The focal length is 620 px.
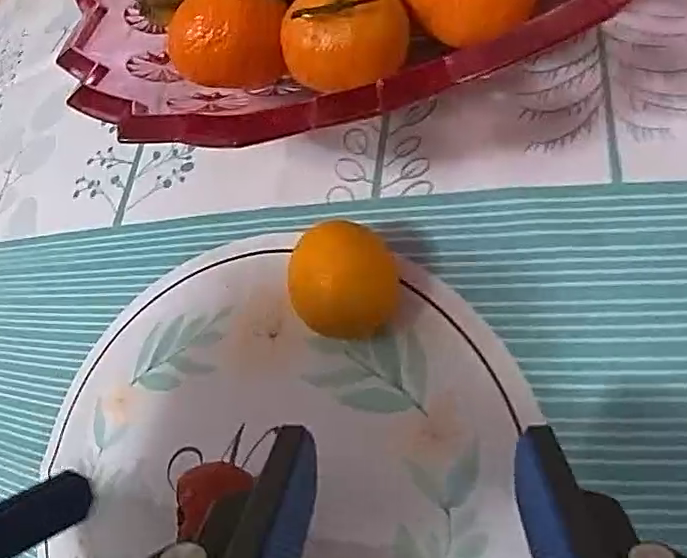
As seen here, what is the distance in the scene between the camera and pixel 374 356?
18.6 centimetres

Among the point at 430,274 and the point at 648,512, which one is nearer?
the point at 648,512

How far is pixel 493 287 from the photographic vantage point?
0.581 feet

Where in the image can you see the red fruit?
(205, 489)

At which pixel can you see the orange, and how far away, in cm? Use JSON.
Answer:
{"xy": [345, 277], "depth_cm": 16.8}

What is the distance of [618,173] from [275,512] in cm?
14.3

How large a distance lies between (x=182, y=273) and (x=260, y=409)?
0.228 feet

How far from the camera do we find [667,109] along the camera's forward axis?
0.568 ft

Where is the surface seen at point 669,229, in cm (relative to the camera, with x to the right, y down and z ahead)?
(9.4, -1.5, 15.9)

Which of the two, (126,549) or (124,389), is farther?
(124,389)

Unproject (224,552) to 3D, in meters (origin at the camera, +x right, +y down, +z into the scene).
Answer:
(-0.019, 0.041, 0.084)

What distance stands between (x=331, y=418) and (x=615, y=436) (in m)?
0.084

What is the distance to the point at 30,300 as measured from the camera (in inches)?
10.94

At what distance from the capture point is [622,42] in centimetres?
19.0

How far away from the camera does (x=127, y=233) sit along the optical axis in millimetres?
261

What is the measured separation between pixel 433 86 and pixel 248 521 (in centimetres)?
9.5

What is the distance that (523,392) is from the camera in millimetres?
161

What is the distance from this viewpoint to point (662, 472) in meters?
0.136
